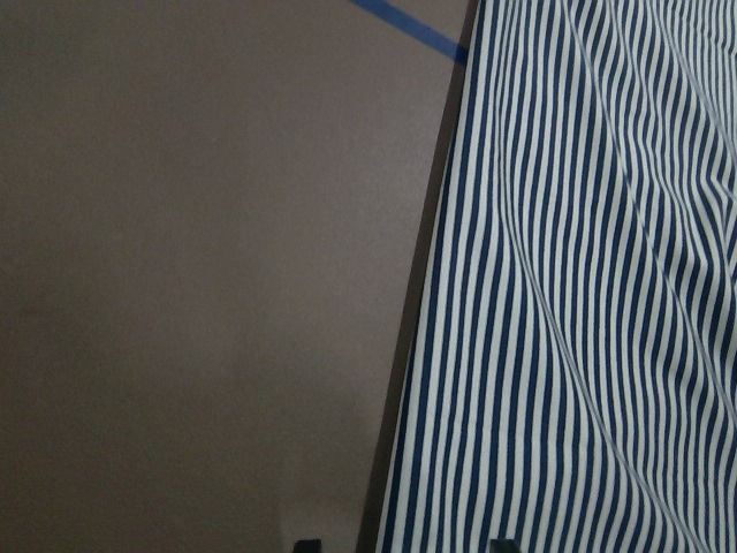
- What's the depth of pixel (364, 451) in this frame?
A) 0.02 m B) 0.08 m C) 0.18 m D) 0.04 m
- C
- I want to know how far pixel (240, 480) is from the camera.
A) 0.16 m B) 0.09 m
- A
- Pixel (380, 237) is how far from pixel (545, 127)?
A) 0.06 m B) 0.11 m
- B
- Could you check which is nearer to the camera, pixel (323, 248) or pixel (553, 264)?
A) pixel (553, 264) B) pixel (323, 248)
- B
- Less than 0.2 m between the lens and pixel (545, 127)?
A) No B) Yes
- A
